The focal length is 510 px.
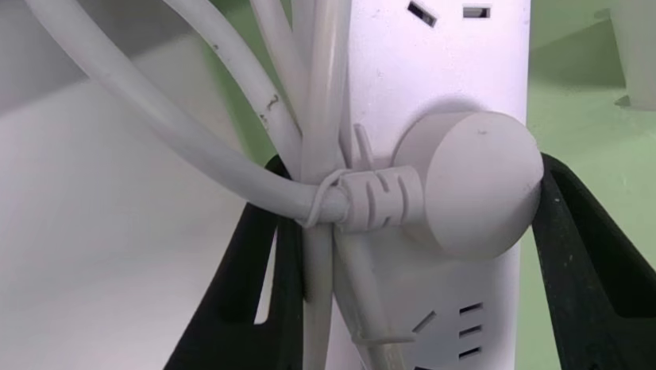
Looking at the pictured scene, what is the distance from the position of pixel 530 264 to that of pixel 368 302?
134 mm

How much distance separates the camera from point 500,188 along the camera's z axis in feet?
0.37

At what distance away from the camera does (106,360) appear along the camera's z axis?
26.9cm

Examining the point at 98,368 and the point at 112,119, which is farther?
the point at 98,368

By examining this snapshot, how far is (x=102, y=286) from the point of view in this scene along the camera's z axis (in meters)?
0.26

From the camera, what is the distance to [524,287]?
0.720ft

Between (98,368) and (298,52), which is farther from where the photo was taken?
(98,368)

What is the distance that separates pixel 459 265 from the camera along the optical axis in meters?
0.12

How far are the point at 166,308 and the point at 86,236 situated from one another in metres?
0.05

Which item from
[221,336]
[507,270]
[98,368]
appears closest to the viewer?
[221,336]

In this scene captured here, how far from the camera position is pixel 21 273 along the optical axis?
271mm

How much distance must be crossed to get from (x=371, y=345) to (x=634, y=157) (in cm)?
15.5

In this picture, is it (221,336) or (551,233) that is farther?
(551,233)

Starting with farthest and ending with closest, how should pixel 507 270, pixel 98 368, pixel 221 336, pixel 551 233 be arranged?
pixel 98 368
pixel 507 270
pixel 551 233
pixel 221 336

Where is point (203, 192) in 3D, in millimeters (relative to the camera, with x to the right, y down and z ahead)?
(-57, 4, 246)

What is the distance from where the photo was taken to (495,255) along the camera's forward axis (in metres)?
0.12

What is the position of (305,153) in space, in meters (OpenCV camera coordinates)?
(-0.004, -0.007, 0.109)

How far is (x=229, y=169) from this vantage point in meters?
0.10

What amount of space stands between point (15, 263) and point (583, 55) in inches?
11.24

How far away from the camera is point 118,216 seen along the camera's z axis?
0.26 metres

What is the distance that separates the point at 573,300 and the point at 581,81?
13.7 centimetres

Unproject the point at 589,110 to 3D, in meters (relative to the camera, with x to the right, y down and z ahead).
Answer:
(0.109, -0.031, 0.203)
